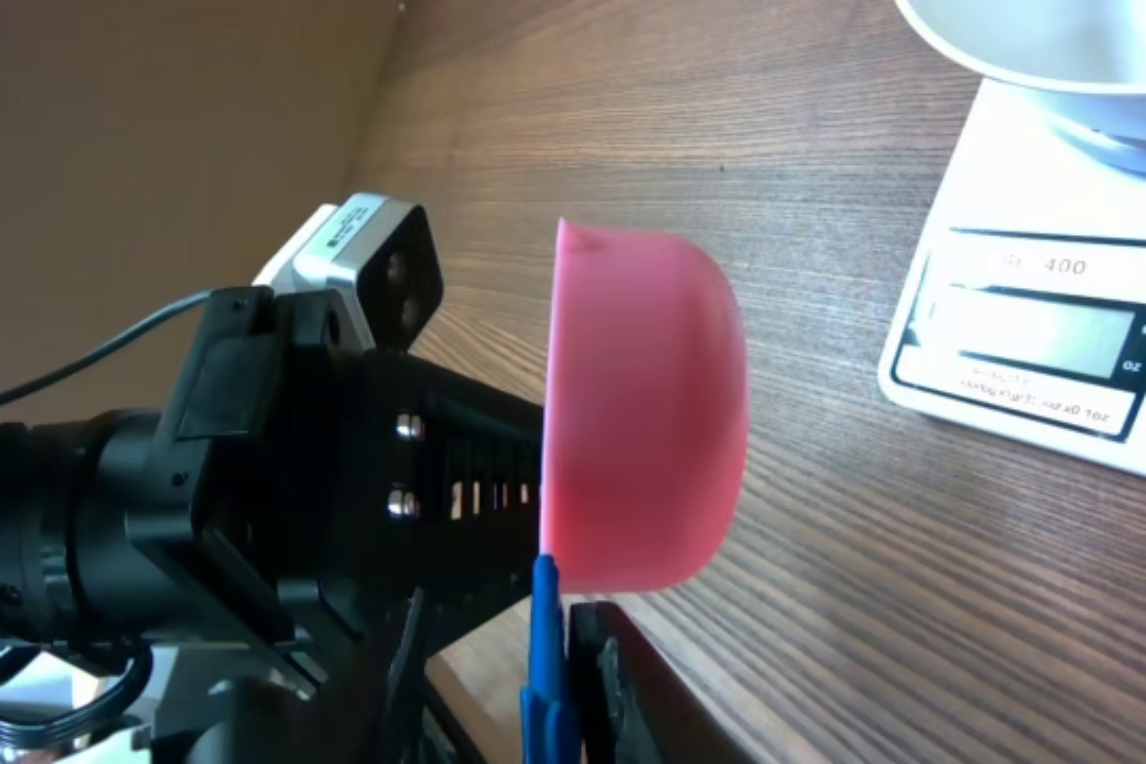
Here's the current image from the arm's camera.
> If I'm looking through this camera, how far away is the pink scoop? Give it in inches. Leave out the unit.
4.4
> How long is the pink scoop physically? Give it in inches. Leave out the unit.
2.5
